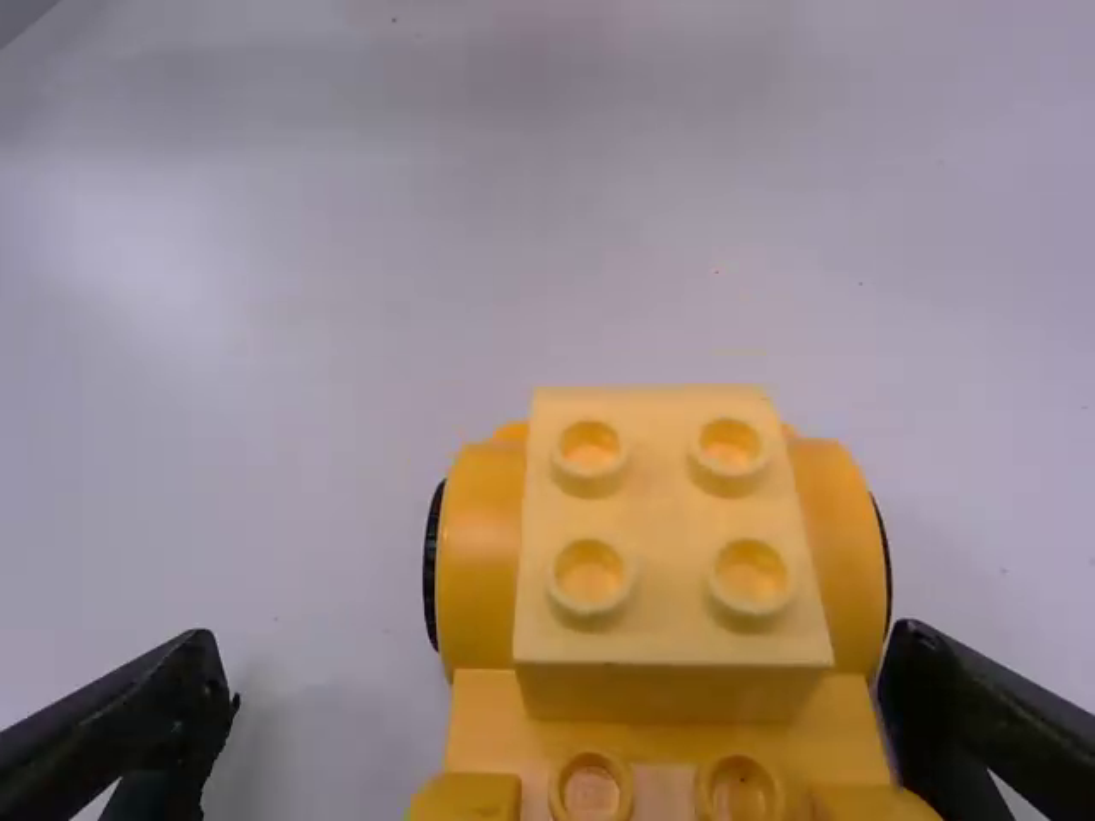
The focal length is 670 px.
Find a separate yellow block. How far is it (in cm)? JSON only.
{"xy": [671, 599], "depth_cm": 7.0}
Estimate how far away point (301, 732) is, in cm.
10.1
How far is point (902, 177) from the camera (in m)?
0.182
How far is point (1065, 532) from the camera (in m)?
0.112
